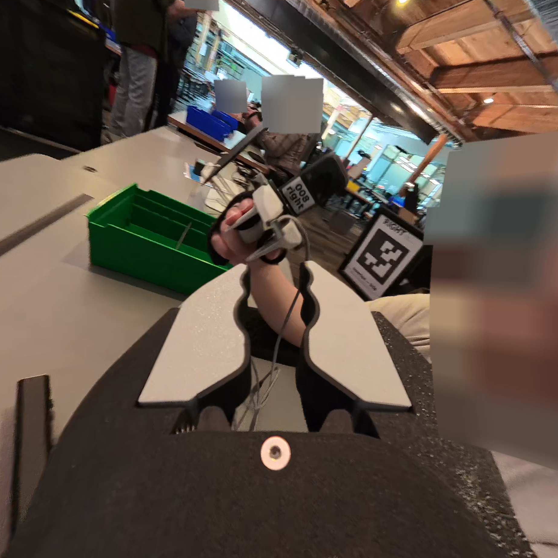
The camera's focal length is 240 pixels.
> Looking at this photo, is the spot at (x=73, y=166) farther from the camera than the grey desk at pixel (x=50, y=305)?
yes
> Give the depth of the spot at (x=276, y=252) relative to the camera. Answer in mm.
264 millimetres
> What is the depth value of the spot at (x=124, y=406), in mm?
60 millimetres
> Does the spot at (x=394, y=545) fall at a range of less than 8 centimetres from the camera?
yes
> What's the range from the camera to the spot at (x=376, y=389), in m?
0.066 metres
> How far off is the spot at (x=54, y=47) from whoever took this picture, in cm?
107.9 centimetres
